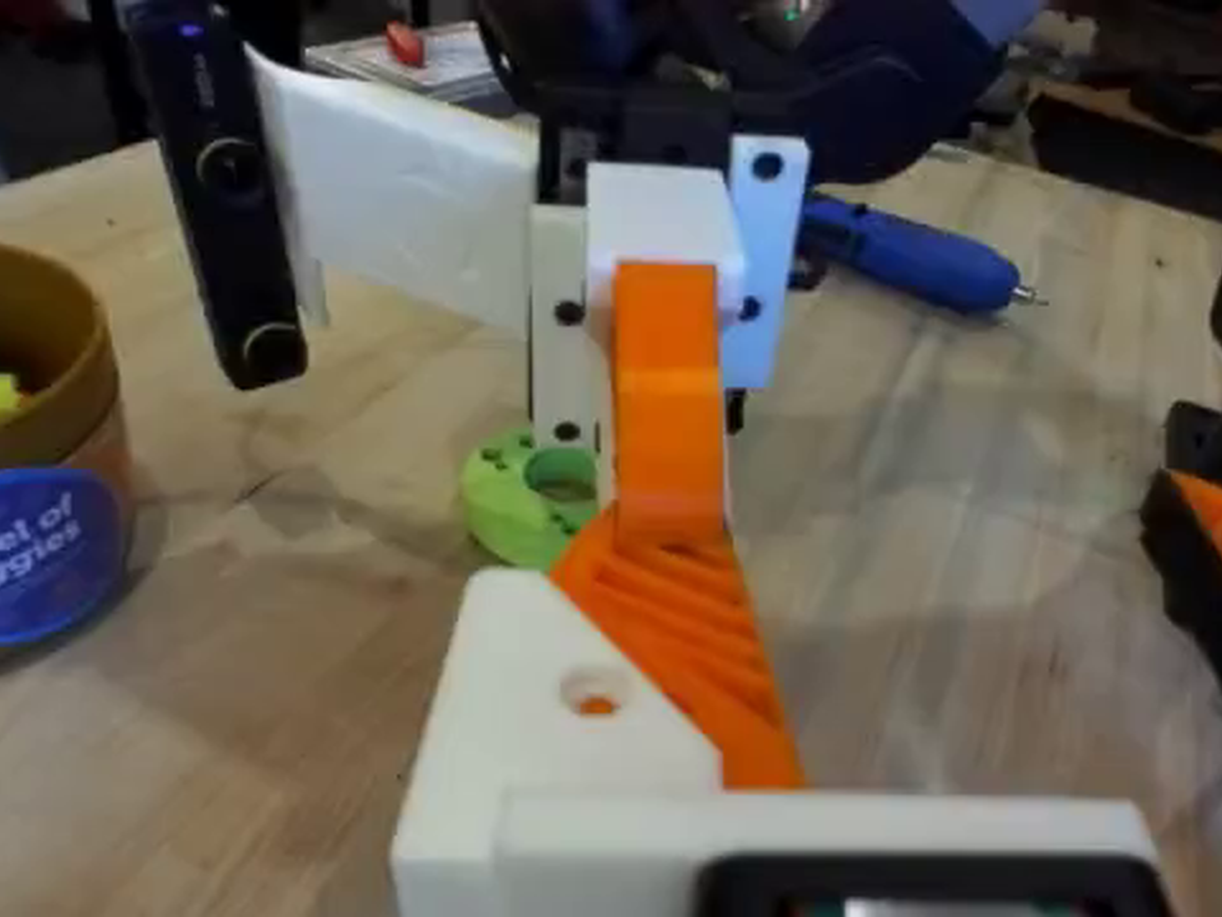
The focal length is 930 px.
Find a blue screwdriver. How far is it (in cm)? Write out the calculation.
Position in the image: (930, 263)
Edge pixels: (911, 294), (934, 226)
Apparent size = √((934 - 911)² + (294 - 226)²) = 72 px
Physical size ≈ 4.7 cm
Distance = focal length × physical size / apparent size = 930 × 4.7 / 72 = 60.7 cm
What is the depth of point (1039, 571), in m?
0.435
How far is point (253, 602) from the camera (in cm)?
34.9
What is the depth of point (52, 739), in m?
0.294
